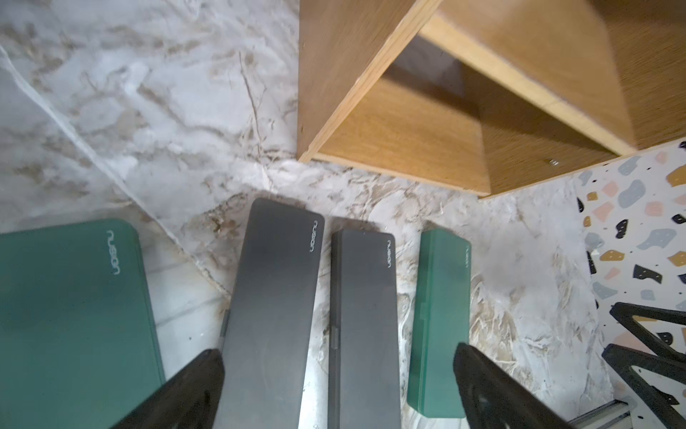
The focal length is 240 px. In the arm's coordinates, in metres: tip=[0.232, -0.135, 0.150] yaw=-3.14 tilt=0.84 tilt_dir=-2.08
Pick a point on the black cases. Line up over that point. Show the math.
Black cases: at (271, 297)
Where the gripper would land: (269, 322)
Offset right in the picture ~ 0.000 m
Offset up in the picture ~ 0.019 m
Picture right, in the arm's axes = (cos(yaw), sin(yaw)) = (cos(-3.14), sin(-3.14)) = (-1.000, -0.002)
Picture up, in the arm's axes = (-sin(yaw), cos(yaw)) = (0.002, -1.000)
Move = offset right * picture right + offset up * picture up = 0.000 * (-1.000, -0.002) + 0.019 * (0.002, -1.000) = (0.000, -0.019) m
Target = tip + move = (0.232, -0.135) + (0.000, -0.019) = (0.232, -0.154) m
Distance to move = sqrt(0.000**2 + (-0.019)**2) = 0.019 m
Already lined up (within 0.02 m)? 0.019 < 0.02, so yes
